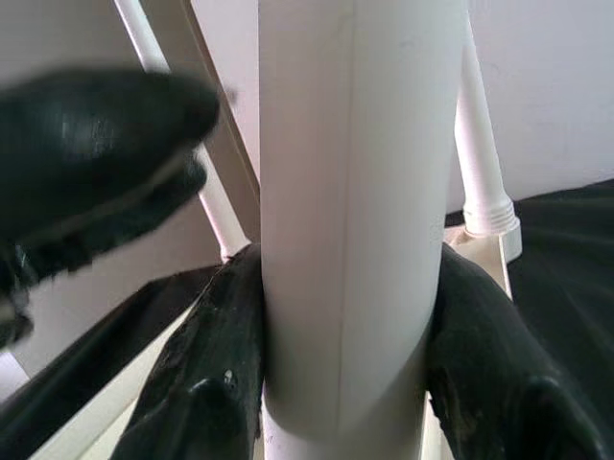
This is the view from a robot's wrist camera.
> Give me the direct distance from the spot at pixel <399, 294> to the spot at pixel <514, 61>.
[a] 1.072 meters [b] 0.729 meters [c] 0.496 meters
[c]
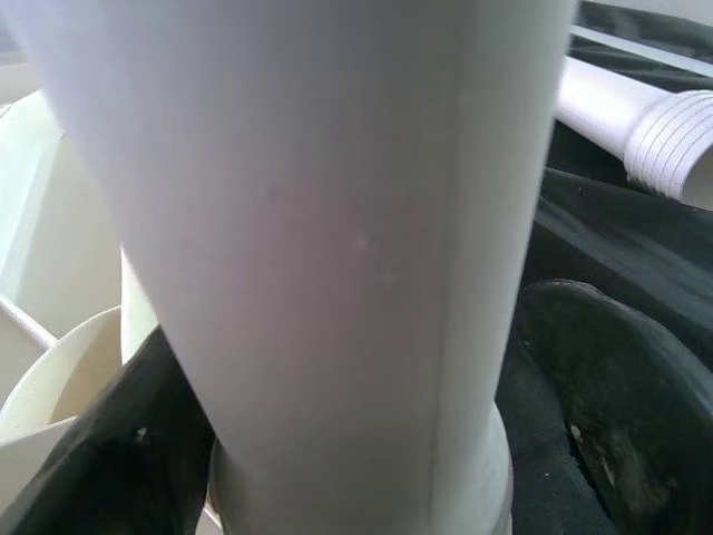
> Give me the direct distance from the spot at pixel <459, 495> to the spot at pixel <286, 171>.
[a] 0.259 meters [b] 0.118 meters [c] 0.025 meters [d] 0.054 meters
[d]
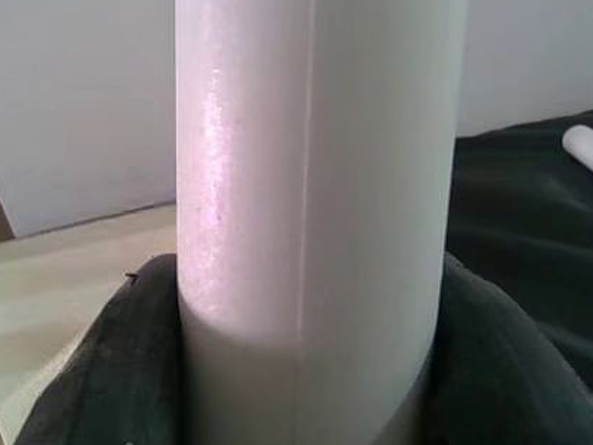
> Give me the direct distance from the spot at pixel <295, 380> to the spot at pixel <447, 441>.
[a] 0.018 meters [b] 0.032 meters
[a]
